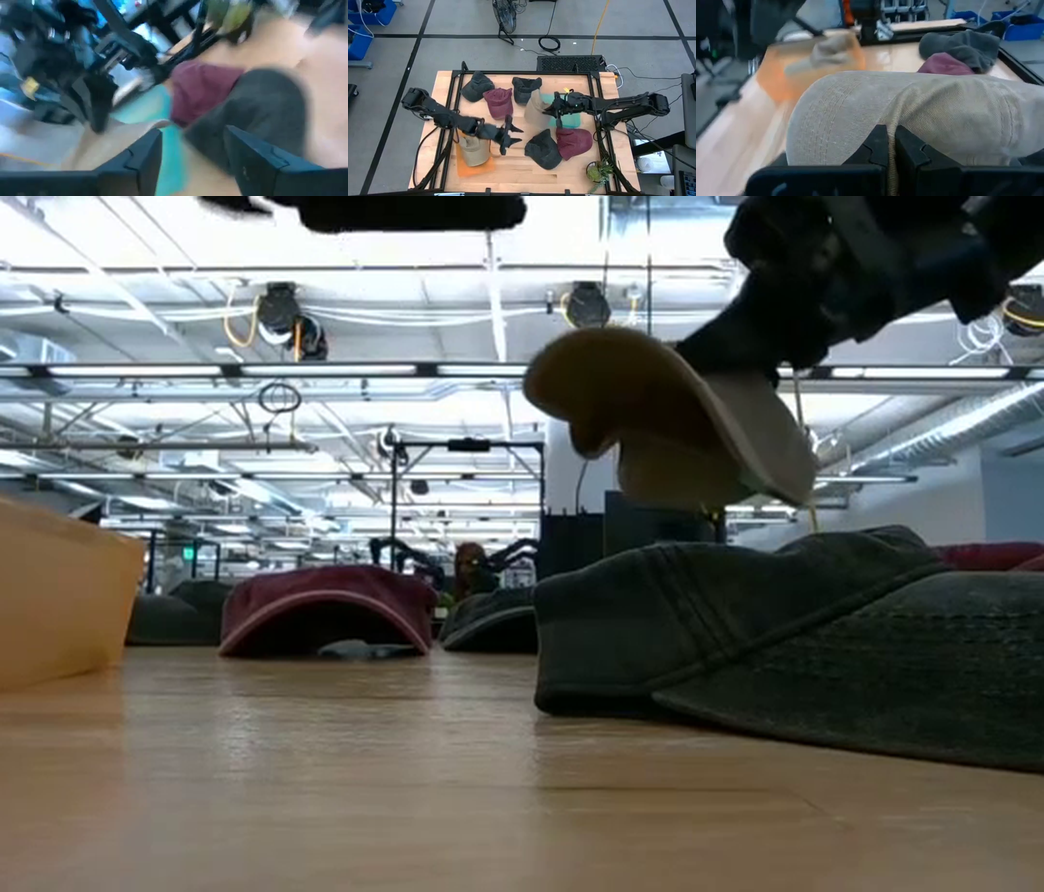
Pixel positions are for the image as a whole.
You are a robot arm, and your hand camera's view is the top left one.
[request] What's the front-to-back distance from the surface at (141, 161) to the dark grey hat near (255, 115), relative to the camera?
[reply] Around 0.190 meters deeper.
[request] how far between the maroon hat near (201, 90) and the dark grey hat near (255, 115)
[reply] Close to 0.147 meters.
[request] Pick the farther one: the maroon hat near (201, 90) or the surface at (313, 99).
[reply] Probably the maroon hat near (201, 90).
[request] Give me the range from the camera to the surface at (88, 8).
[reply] 0.315 meters.
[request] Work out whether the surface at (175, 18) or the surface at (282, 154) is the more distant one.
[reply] The surface at (175, 18) is further.
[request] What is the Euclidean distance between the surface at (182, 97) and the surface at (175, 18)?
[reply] Looks like 0.589 meters.
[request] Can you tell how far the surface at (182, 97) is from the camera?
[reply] The surface at (182, 97) sits about 0.387 meters away.
